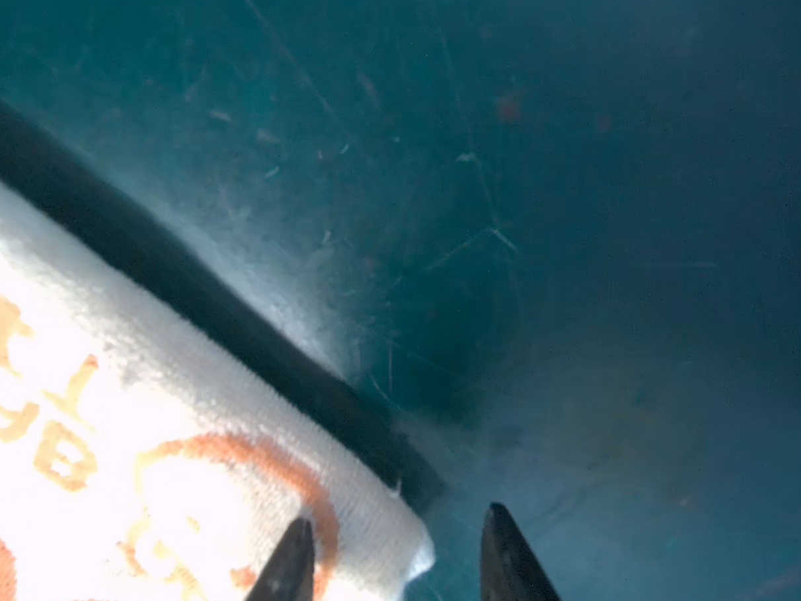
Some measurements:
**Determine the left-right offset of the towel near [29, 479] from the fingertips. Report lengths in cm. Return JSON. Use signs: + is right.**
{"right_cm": -8.1}

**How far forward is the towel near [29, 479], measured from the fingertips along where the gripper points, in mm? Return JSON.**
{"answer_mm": 14}

